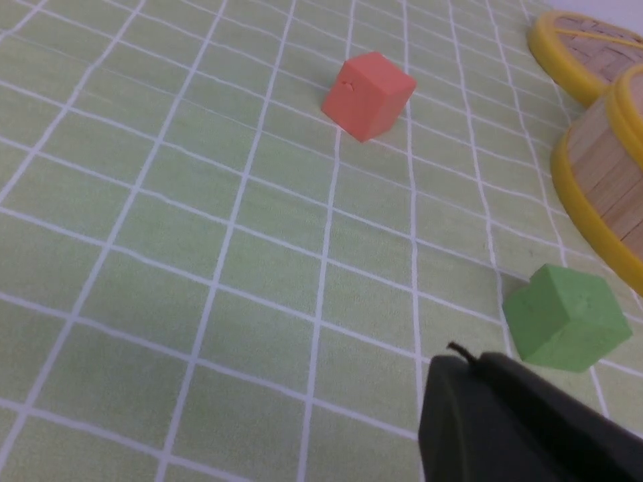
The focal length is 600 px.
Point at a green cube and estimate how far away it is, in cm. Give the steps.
Position in the image: (564, 318)
Edge pixels: (517, 352), (608, 285)
Size in pixels = sqrt((608 - 517)^2 + (352 - 285)^2) = 113 px
Physical size ≈ 5.4 cm
Distance = focal length * physical size / size in pixels = 600 * 5.4 / 113 = 28.7 cm
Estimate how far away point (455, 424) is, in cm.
9.2
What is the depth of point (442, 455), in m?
0.10
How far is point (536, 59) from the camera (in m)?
0.58
